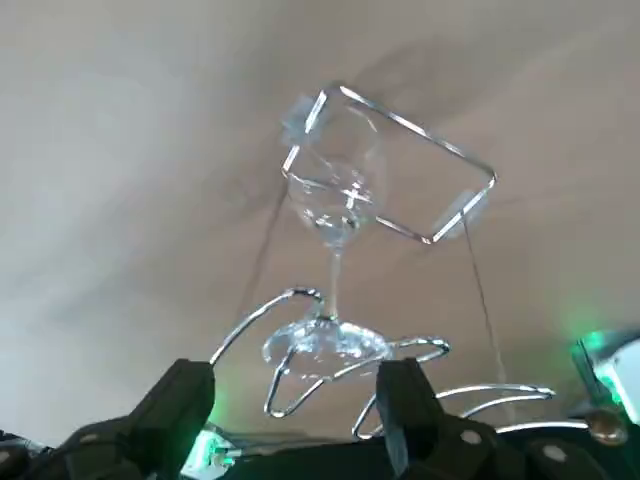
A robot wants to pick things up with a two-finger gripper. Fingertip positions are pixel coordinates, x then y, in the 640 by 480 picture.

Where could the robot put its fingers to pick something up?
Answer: [[231, 309], [261, 324]]

